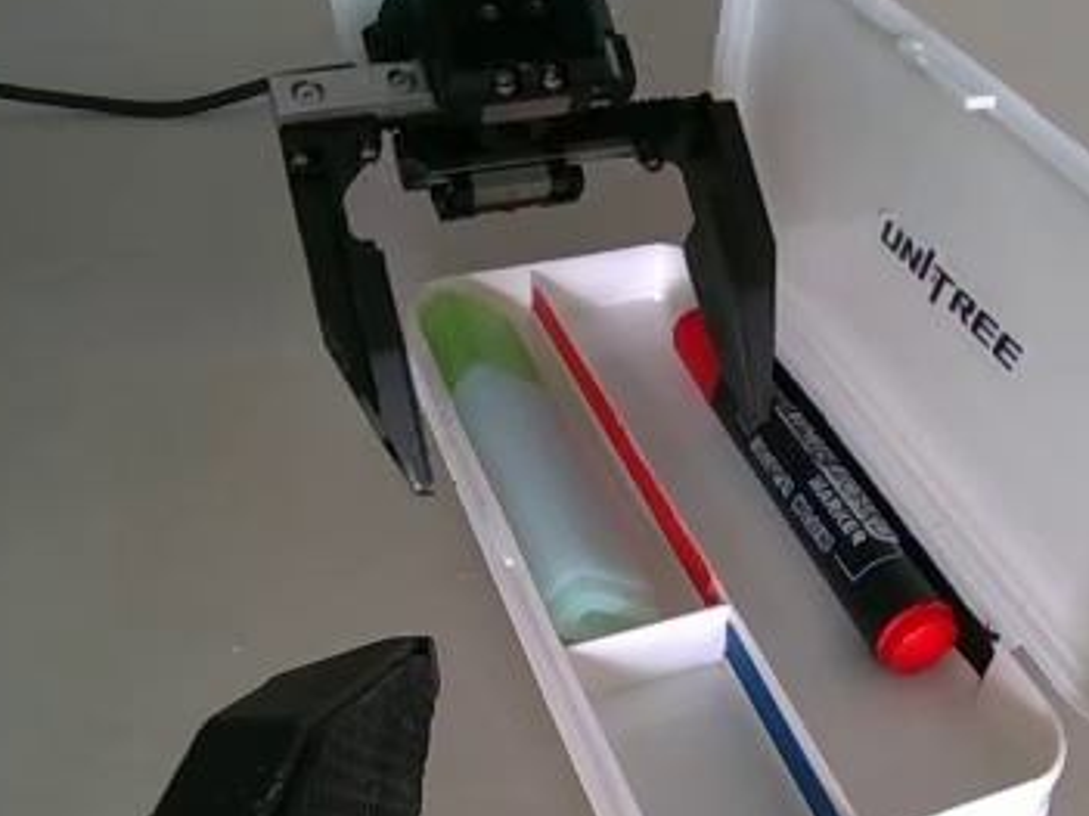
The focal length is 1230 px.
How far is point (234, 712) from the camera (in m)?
0.080
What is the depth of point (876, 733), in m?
0.252
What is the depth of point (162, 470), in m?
0.298
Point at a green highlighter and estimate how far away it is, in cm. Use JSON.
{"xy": [569, 535], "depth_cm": 28.4}
